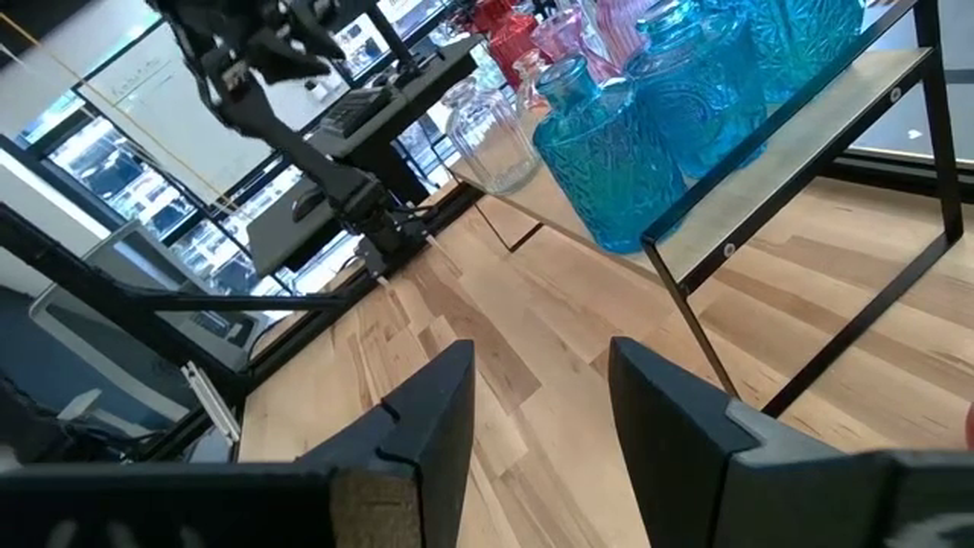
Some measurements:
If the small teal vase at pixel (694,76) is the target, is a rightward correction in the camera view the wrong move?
no
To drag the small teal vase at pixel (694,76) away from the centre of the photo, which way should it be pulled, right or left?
right
